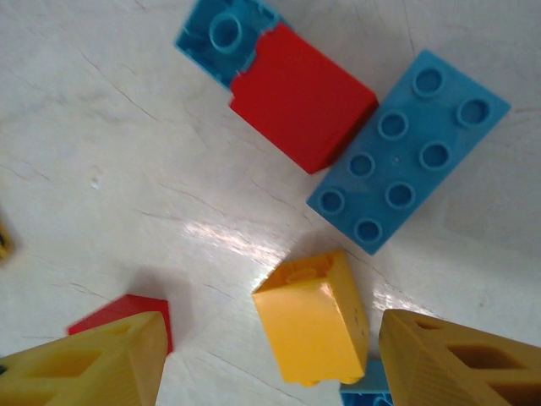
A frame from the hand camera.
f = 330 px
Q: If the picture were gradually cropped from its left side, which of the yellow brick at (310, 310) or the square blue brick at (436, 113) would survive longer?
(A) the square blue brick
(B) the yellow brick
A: (A) the square blue brick
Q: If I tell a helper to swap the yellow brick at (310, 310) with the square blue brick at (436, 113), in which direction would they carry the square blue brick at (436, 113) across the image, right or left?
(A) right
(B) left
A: (B) left
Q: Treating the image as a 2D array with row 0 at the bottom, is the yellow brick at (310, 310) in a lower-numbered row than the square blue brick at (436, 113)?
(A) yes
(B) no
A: (A) yes
